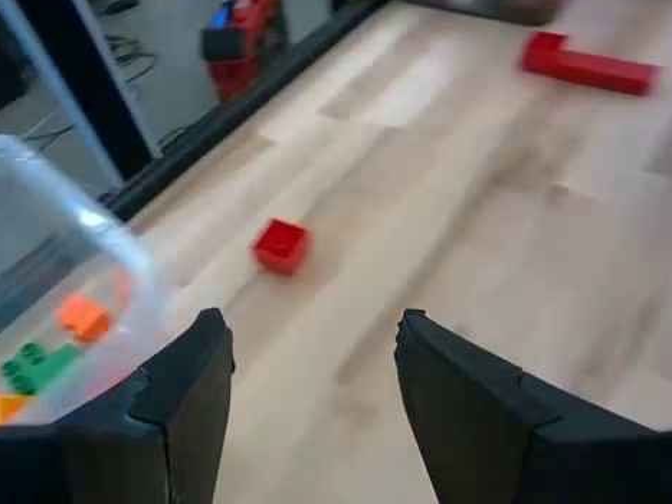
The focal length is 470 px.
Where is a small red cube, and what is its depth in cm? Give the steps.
Pixel: (279, 246)
Edge pixels: (270, 270), (292, 225)
Apparent size = √((292 - 270)² + (270 - 225)²) = 50 px
Real size ≈ 3.7 cm
Distance from the camera = focal length × real size / apparent size = 470 × 3.7 / 50 = 34.8 cm
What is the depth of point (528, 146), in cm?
37.7
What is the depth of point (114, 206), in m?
0.405
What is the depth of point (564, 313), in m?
0.289
